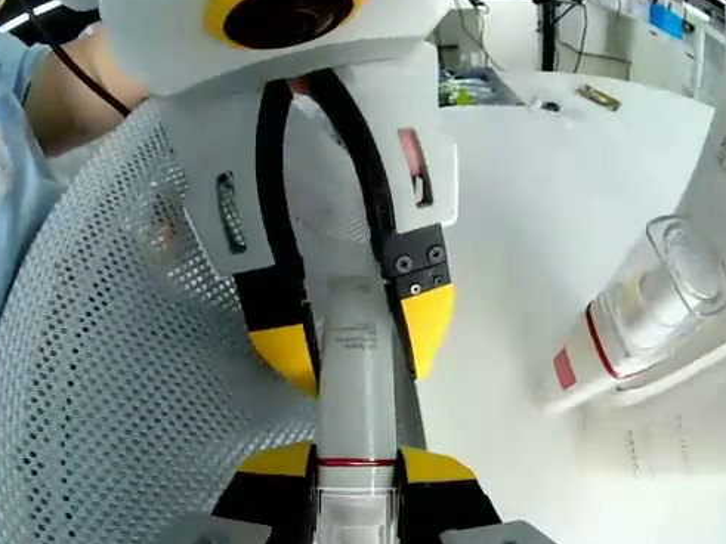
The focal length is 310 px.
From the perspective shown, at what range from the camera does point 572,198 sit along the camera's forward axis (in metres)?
0.206

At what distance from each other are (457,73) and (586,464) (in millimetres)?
453

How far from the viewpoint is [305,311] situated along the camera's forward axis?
0.357 ft

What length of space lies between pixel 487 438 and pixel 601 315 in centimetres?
9.5

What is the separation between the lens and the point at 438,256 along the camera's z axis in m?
0.108

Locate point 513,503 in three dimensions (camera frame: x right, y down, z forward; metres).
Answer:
(0.077, 0.113, 0.111)

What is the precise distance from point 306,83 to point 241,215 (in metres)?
0.048

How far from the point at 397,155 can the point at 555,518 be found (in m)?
0.183

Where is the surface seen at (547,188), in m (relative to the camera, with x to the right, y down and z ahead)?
(0.149, -0.071, 0.216)

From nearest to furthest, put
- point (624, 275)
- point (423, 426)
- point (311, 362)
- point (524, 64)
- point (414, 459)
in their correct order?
point (624, 275) → point (414, 459) → point (311, 362) → point (423, 426) → point (524, 64)

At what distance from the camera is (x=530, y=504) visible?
0.108m

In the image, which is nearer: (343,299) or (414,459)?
(414,459)

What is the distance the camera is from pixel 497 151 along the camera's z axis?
9.90 inches

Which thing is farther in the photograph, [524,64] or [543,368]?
[524,64]

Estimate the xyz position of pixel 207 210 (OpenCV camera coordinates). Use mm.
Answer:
(-50, -21, 91)

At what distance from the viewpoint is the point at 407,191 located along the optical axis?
99 mm

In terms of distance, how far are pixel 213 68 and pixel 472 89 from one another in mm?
370

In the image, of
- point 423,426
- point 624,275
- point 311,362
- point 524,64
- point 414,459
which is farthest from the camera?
point 524,64

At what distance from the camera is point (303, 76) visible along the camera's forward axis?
84mm

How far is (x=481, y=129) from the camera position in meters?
0.275

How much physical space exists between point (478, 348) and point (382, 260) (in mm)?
92

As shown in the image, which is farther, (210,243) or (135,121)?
(135,121)

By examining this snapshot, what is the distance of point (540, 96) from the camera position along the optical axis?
301 mm
